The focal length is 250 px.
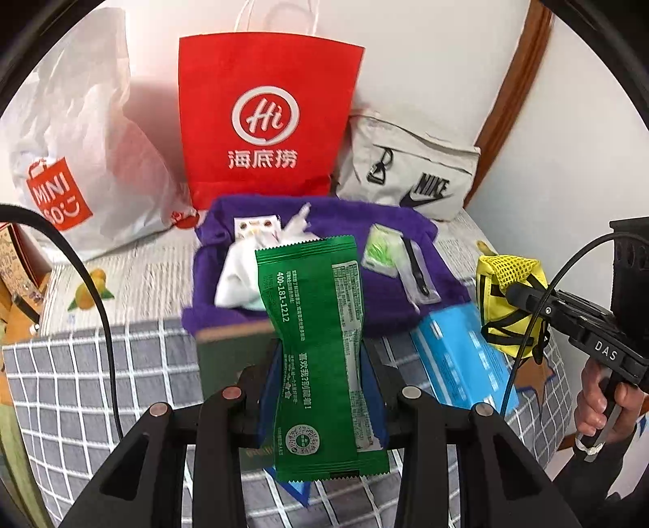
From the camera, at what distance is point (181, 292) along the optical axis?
0.27 metres

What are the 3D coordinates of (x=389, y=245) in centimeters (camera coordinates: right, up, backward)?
(9.5, 5.1, -33.5)

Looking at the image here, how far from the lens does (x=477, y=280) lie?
0.609ft

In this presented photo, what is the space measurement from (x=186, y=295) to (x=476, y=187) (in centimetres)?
79.7

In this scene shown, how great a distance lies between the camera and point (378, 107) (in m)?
0.32

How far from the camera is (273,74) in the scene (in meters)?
0.21

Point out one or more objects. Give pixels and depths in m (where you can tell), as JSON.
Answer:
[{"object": "white plastic bag", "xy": [81, 163]}, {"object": "purple cloth", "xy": [385, 301], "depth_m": 0.318}, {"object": "checked cover", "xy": [81, 386]}, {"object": "green foil packet", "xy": [316, 325], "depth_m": 0.118}, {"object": "blue tissue pack", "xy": [463, 358], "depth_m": 0.231}, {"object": "dark green box", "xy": [231, 358], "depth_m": 0.182}]

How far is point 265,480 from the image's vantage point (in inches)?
6.85

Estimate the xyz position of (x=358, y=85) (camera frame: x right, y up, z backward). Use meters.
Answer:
(0.074, 0.379, -0.366)

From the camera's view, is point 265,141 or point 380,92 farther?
point 380,92

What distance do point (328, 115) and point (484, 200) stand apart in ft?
1.95

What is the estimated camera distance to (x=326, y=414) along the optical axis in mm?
104

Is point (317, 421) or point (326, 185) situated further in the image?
point (326, 185)

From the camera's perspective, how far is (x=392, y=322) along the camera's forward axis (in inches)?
10.47

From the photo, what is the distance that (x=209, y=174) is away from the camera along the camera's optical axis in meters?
0.31

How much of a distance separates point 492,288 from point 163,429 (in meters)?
0.23

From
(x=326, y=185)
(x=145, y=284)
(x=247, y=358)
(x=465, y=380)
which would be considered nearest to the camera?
(x=247, y=358)

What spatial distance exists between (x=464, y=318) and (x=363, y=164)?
278mm
